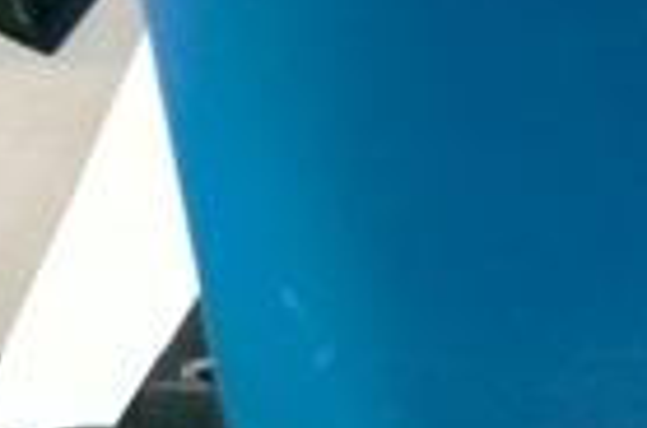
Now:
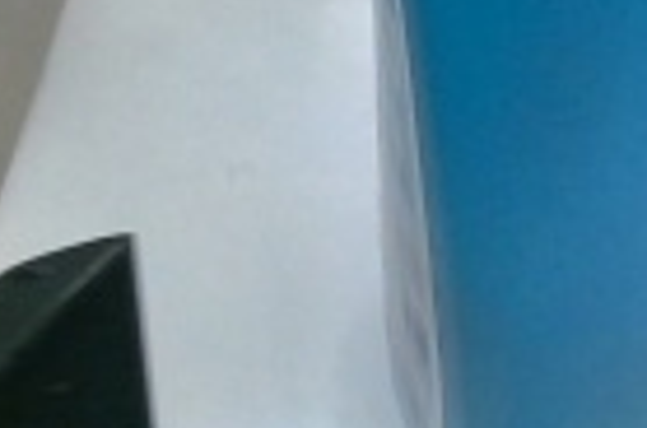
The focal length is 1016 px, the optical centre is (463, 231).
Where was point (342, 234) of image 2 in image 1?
hidden
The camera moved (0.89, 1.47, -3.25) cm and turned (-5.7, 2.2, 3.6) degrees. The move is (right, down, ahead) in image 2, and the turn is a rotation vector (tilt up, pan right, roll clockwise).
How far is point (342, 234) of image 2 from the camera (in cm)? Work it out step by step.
Match in image 1: hidden, so can't triangulate
Depth by eye ≈ 25.2 cm
